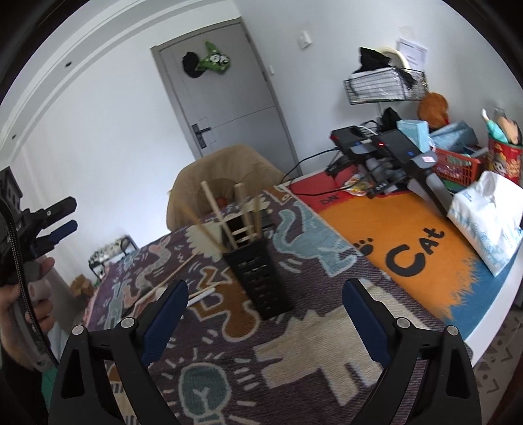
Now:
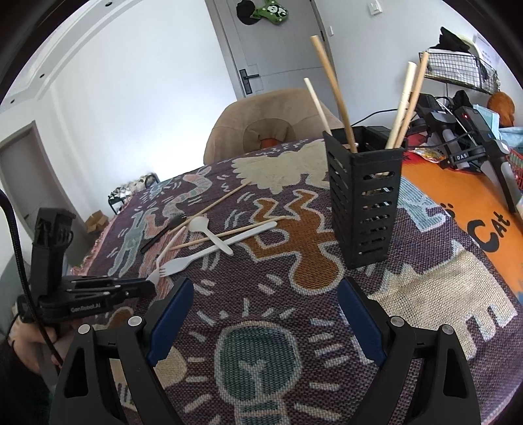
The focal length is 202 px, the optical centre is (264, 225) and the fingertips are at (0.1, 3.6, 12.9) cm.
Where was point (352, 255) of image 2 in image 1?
[259, 311]
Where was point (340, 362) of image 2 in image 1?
[252, 386]
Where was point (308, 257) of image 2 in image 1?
[235, 314]
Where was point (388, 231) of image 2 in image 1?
[279, 291]
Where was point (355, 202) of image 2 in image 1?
[240, 281]
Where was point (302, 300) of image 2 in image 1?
[229, 346]
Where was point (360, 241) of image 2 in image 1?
[261, 301]
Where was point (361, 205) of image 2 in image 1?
[247, 280]
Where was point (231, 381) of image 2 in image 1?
[189, 402]
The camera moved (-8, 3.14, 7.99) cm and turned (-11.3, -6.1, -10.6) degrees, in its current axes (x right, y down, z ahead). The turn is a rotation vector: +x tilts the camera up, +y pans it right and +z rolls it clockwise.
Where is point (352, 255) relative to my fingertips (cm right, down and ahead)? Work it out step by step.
Same point in image 1: (259, 311)
Lens distortion: too large to triangulate
Estimated depth ≈ 17.9 cm
Right of the camera ≈ 8.4 cm
Down from the camera ≈ 2.9 cm
Offset = (right, down, depth) - fingertips = (8.4, 2.9, 17.9) - (0.1, 3.6, 12.9) = (8.3, -0.7, 5.0) cm
Would closing now pinch that exact spot? no
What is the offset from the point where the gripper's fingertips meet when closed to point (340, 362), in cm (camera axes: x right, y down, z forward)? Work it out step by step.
Same point in image 1: (252, 386)
Lens distortion: too large to triangulate
Estimated depth ≈ 12.3 cm
Right of the camera ≈ 5.9 cm
Down from the camera ≈ 10.7 cm
Offset = (right, down, depth) - fingertips = (5.9, 10.7, 12.3) - (0.1, 3.6, 12.9) = (5.8, 7.1, -0.6) cm
Would closing now pinch that exact spot? no
